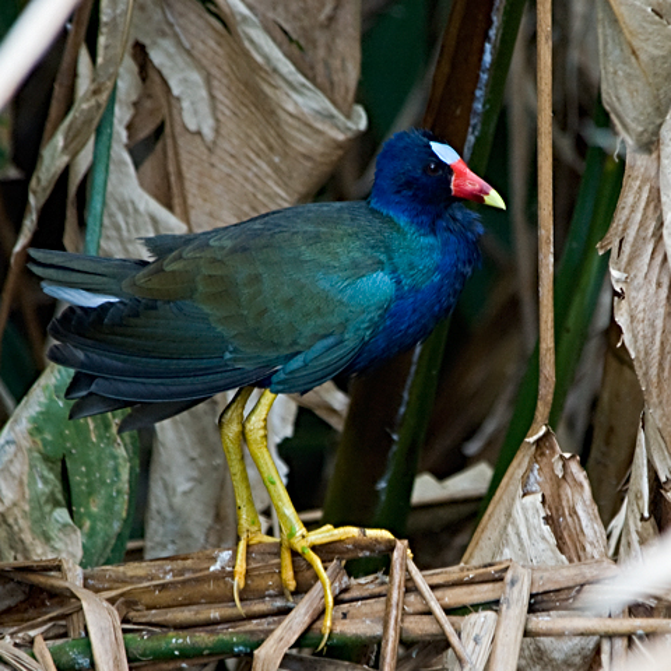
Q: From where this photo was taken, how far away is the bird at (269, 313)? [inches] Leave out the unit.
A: 28.3
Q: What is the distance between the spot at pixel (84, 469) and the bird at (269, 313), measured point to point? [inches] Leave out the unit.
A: 5.4
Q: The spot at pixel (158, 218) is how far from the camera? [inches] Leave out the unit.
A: 31.8
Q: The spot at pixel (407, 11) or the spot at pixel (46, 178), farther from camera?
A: spot at pixel (407, 11)
